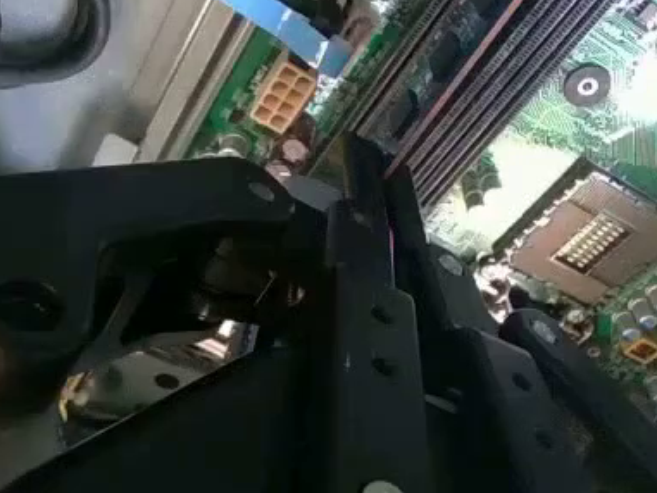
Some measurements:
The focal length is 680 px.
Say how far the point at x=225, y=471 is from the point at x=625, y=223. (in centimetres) ~16.7 centimetres
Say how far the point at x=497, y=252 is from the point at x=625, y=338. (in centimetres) ~5.5 centimetres
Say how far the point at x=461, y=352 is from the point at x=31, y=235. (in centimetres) ~5.8 centimetres
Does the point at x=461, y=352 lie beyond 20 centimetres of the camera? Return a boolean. false
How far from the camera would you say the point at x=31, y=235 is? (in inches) ~3.1 inches
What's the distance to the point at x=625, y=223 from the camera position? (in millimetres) ~201 millimetres
